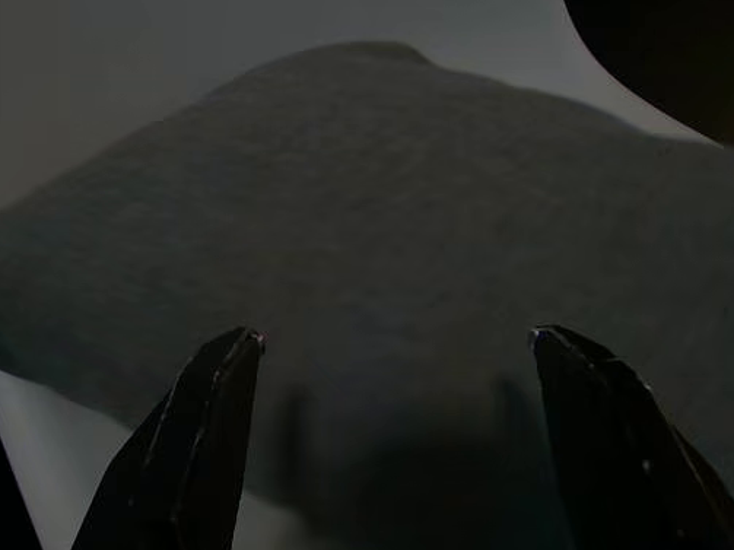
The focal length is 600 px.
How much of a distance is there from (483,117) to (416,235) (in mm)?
75

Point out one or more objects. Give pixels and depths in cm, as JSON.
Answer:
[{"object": "fabric", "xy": [438, 257], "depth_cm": 18.0}]

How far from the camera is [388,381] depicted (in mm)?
158

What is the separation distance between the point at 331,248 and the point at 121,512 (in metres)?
0.121

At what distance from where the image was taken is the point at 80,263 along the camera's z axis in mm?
186

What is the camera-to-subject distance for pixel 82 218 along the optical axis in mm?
198

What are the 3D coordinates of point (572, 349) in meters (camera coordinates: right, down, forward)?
(0.034, 0.012, 0.099)

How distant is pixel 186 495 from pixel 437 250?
0.403 feet

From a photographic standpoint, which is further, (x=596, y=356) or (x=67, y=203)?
(x=67, y=203)

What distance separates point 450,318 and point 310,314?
40 mm

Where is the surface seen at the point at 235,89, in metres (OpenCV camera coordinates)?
(-0.053, -0.075, 0.241)

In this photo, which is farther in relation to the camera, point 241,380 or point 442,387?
point 442,387

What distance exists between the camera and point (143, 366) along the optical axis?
17.0 cm

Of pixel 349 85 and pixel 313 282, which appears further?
pixel 349 85

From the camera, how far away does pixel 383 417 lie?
0.155 metres

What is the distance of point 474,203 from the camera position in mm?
195

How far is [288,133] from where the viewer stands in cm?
21.8

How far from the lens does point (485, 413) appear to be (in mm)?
151
